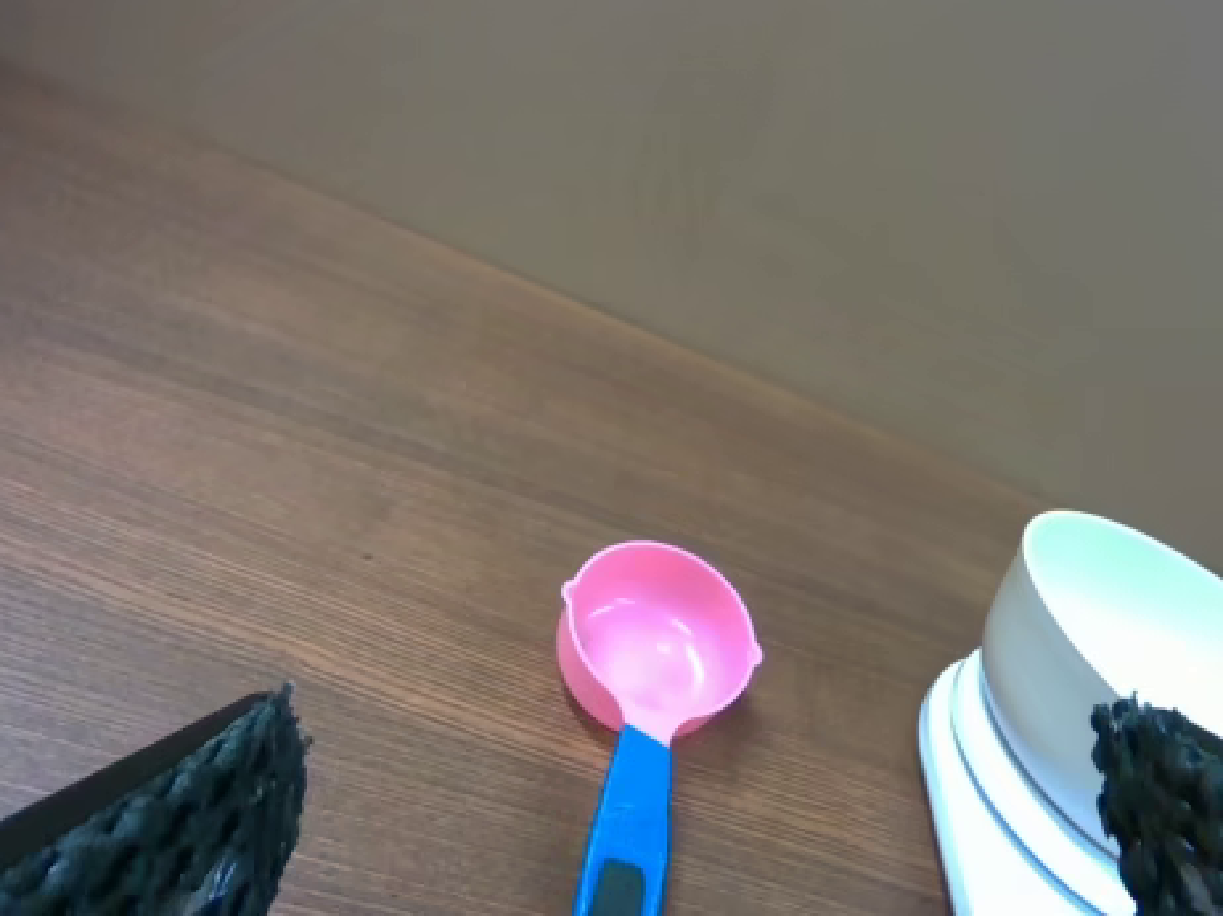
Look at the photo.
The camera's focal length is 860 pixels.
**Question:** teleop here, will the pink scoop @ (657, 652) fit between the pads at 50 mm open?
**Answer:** no

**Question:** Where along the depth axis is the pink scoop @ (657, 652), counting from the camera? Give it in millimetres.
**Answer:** It's about 338 mm away.

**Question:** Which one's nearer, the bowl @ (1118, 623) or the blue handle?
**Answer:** Closer: the blue handle

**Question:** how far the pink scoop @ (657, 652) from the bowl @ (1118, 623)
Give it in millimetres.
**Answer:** 223 mm

